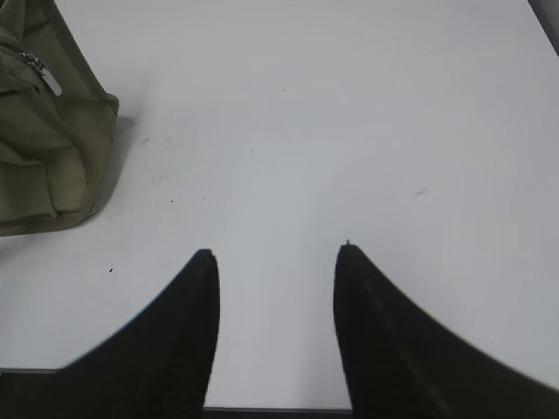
Prompt: In this image, how far are the gripper's fingertips from the bag at (x=43, y=147), in centimetres?
Response: ~32.0 centimeters.

